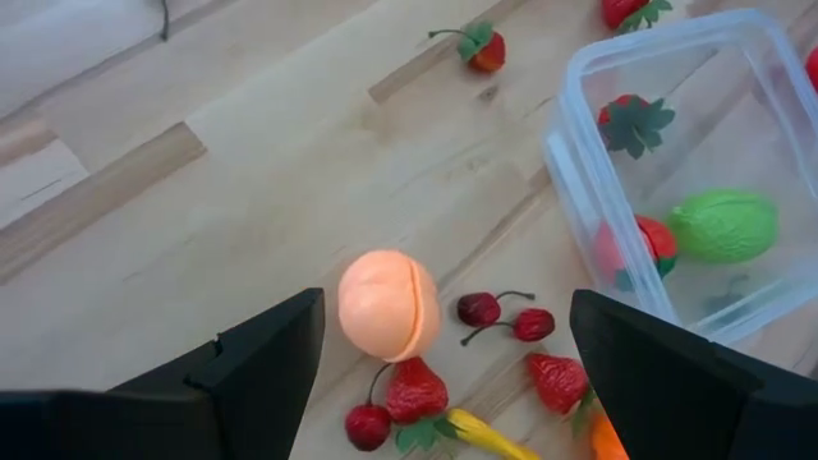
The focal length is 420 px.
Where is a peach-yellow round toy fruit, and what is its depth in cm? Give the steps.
Location: (387, 291)
Edges: (389, 251), (389, 360)
Apparent size = 360 - 251 = 109 px
Real size ≈ 5.3 cm
Depth = focal length * real size / apparent size = 420 * 5.3 / 109 = 20.4 cm
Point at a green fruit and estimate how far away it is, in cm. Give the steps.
Location: (722, 224)
Edges: (722, 189), (722, 262)
Apparent size = 262 - 189 = 73 px
Real size ≈ 4.7 cm
Depth = focal length * real size / apparent size = 420 * 4.7 / 73 = 27.0 cm
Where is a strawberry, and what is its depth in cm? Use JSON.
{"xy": [481, 46], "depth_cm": 26.2}
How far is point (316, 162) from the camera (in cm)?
24.0
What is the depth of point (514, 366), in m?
0.25
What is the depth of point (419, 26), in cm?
27.1
